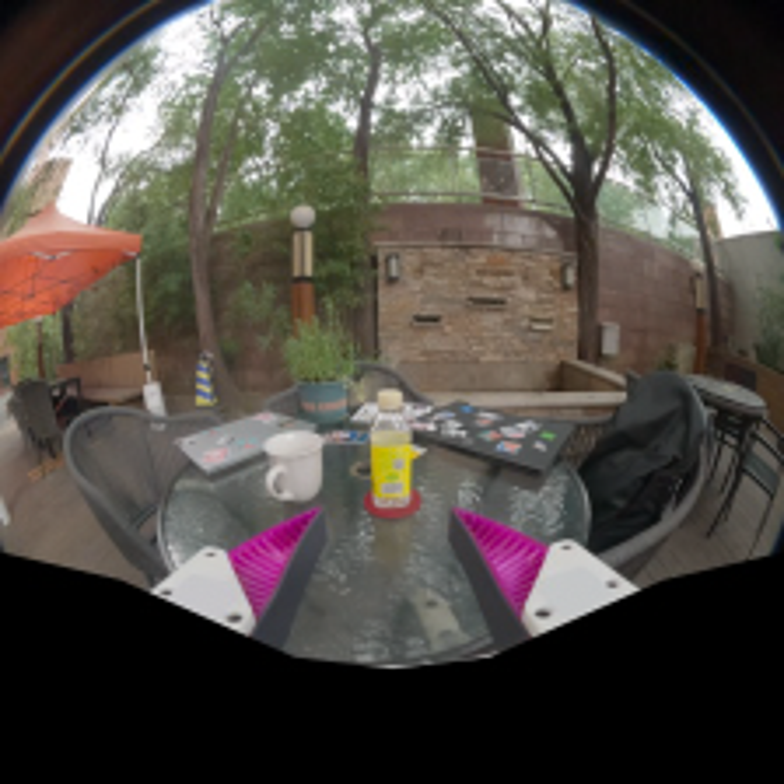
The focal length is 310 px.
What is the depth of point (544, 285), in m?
3.221
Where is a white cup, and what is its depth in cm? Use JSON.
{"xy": [295, 460], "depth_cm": 42.7}
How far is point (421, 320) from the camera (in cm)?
334.2
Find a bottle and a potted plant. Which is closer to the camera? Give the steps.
Bottle: pixel (397, 435), depth ≈ 40.2 cm
Potted plant: pixel (320, 355), depth ≈ 77.6 cm
Comparison: 40.2 < 77.6
Closer to the camera: bottle
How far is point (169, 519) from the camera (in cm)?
34.2
